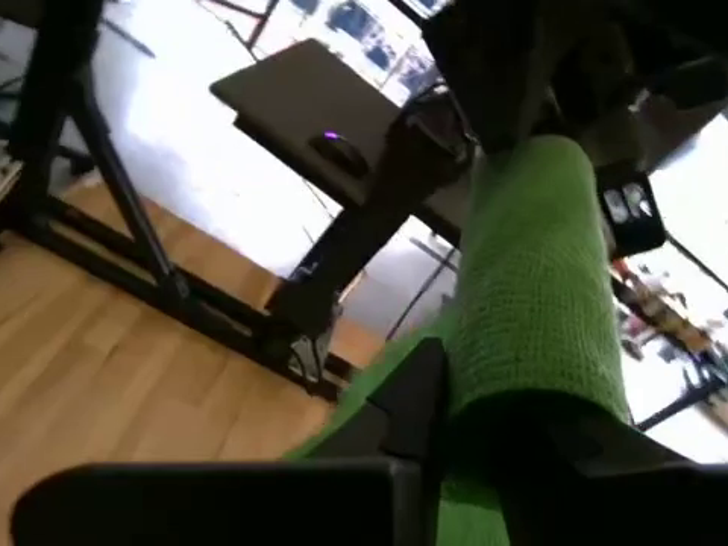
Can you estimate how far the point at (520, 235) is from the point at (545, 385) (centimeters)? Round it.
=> Around 4 centimeters, point to point.
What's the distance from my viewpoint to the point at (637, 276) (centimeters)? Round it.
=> It's about 208 centimeters away.
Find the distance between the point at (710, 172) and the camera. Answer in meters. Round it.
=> Roughly 3.03 meters from the viewpoint.
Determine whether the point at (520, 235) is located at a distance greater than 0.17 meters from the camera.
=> No
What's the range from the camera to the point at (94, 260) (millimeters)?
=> It's 689 millimeters away.
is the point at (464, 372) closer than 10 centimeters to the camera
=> Yes
